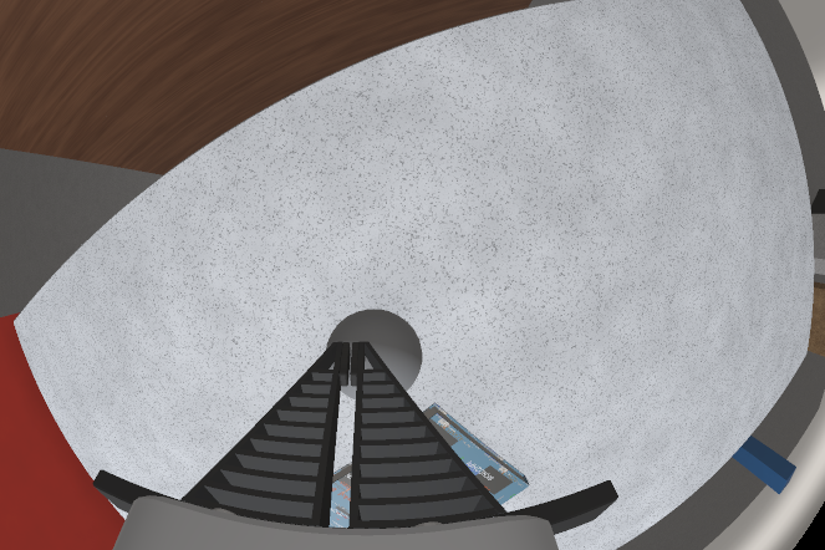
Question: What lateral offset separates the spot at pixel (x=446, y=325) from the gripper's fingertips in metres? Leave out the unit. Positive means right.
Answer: +0.056

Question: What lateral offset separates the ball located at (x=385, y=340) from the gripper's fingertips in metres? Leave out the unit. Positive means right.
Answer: +0.014

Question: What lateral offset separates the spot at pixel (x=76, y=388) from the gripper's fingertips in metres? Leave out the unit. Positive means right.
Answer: -0.355

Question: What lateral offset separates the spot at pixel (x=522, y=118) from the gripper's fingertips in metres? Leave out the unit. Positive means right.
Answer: +0.110

